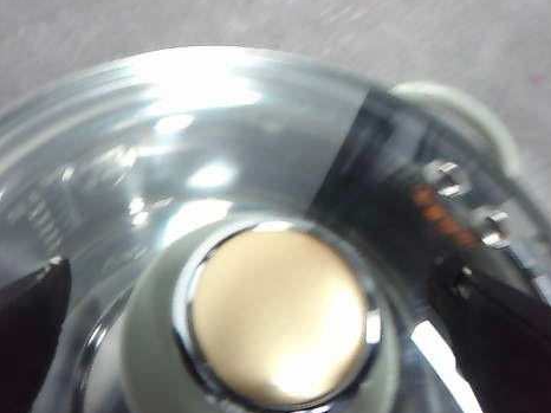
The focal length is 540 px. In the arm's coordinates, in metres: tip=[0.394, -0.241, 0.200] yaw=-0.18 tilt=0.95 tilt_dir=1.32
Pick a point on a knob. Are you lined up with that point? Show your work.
Knob: pixel (276, 324)
Spot straight below the gripper: (253, 273)
Gap right in the picture ≈ 0.004 m
Gap up in the picture ≈ -0.013 m
Picture right, in the arm's axes = (cos(yaw), sin(yaw)) = (cos(-0.18), sin(-0.18)) = (0.984, -0.179)
Picture up, in the arm's axes = (-sin(yaw), cos(yaw)) = (0.179, 0.984)
Move = gap right · picture right + gap up · picture up = 0.004 · (0.984, -0.179) + (-0.013) · (0.179, 0.984) = (0.002, -0.014) m
New position = tip + move = (0.394, -0.241) + (0.002, -0.014) = (0.396, -0.255) m
Distance to move = √(0.002² + (-0.014)²) = 0.014 m
Lined up (within 0.02 m)? 0.014 < 0.02, so yes
